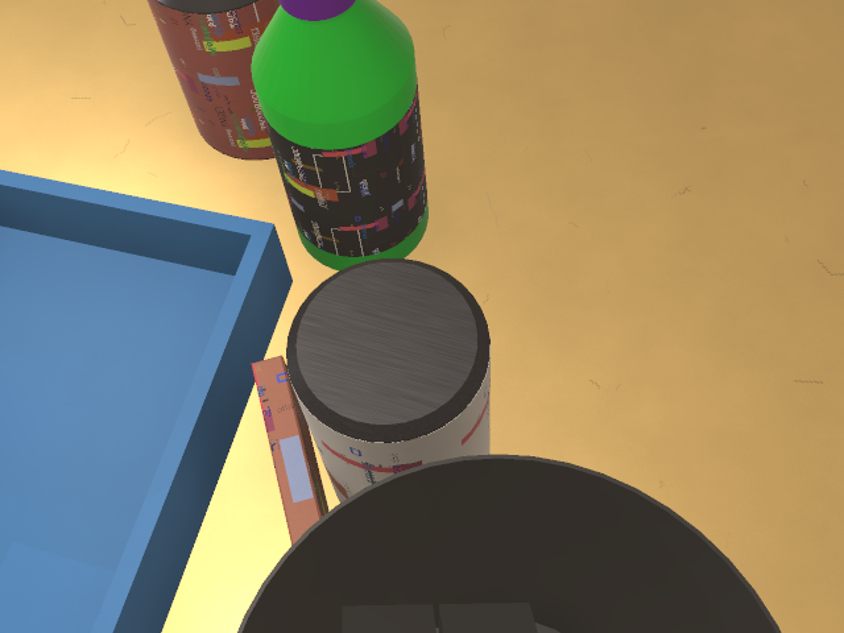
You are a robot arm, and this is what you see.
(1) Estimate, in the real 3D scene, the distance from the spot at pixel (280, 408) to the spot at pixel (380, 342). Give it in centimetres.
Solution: 7.7
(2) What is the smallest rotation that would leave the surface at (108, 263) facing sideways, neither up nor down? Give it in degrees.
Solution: 90
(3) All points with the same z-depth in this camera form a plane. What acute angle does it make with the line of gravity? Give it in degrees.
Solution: 62
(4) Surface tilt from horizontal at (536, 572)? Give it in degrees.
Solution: 81
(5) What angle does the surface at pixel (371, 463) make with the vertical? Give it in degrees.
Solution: 0
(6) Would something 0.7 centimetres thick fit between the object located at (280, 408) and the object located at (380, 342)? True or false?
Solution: false
